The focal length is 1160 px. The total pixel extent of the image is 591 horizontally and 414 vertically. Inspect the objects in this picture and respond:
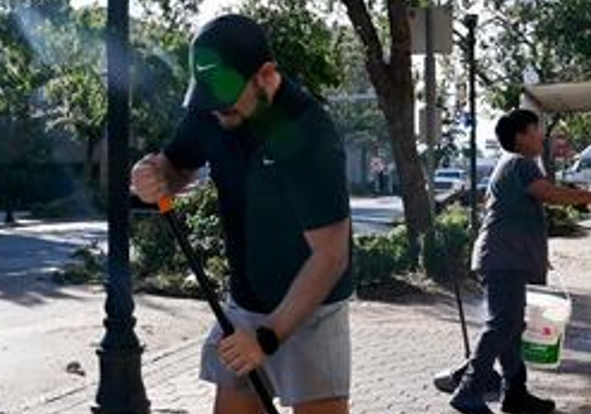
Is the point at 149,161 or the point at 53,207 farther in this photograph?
the point at 53,207

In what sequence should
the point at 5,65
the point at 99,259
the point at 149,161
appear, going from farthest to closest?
the point at 5,65 > the point at 99,259 > the point at 149,161

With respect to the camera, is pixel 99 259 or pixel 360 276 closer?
pixel 360 276

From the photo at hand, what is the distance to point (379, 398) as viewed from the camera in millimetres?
7125

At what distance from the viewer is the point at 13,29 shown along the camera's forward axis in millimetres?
34318

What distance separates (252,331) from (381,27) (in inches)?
634

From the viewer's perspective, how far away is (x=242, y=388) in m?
3.56

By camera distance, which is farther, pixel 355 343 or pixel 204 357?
pixel 355 343

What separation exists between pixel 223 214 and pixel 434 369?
16.0 feet

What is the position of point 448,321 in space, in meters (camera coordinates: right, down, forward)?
(1.44, 1.08, 10.86)

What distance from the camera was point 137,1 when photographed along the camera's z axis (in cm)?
1830

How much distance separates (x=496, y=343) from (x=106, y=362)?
6.90ft

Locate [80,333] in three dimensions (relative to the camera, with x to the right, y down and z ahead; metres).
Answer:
(-1.91, 1.13, 10.60)

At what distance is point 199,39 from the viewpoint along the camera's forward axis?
3.38 metres

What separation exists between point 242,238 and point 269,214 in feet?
0.42

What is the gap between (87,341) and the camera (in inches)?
400

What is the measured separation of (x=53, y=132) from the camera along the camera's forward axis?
4836cm

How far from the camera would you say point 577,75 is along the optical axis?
119 feet

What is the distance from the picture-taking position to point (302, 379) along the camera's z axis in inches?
137

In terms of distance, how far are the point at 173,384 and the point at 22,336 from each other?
3109 mm

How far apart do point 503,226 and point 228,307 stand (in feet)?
9.27

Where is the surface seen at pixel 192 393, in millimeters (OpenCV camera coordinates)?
(-641, 1172, 7410)

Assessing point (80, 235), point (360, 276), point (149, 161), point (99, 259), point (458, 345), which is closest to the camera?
point (149, 161)
